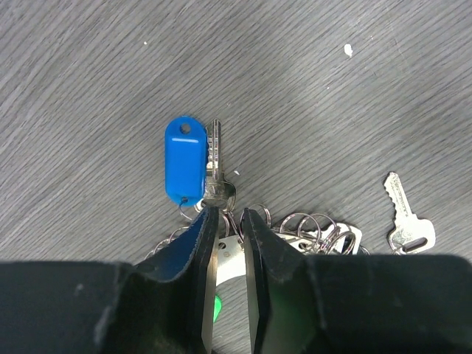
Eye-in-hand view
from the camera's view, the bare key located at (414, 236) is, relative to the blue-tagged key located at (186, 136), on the right.
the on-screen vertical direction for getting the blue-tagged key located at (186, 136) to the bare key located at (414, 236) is down
